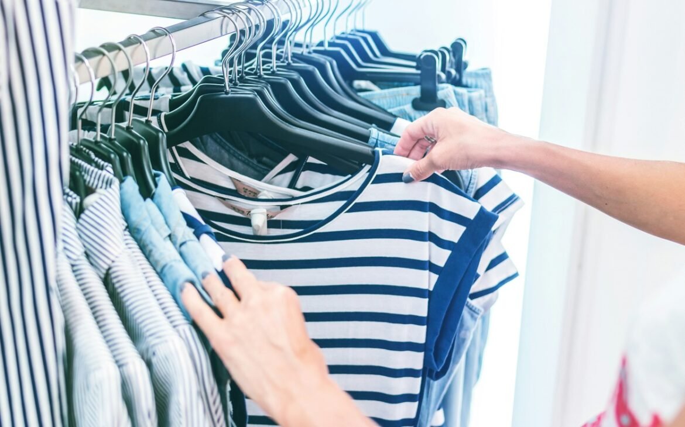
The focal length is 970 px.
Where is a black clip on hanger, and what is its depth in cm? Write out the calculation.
Location: (429, 84)
Endpoints: (428, 110), (429, 52)
Size in pixels = sqrt((429 - 428)**2 + (110 - 52)**2) = 58 px
Physical size ~ 8.7 cm
Depth = focal length * physical size / size in pixels = 970 * 8.7 / 58 = 145.5 cm
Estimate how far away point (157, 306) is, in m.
0.960
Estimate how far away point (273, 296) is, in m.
0.953
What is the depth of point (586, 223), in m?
1.764
